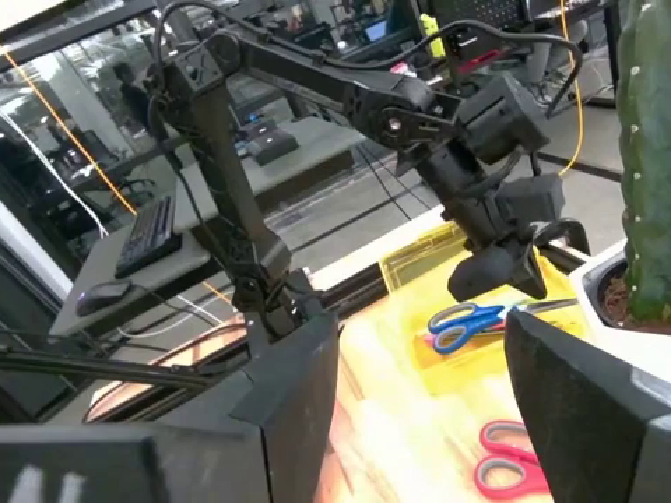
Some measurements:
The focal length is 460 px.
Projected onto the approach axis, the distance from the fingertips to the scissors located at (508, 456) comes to 0.226 m.
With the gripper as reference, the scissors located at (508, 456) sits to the right.
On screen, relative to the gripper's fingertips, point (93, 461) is lower.
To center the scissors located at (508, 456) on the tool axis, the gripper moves 0.102 m right and 0.266 m down.
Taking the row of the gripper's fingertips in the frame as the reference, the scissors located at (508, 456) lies below it.
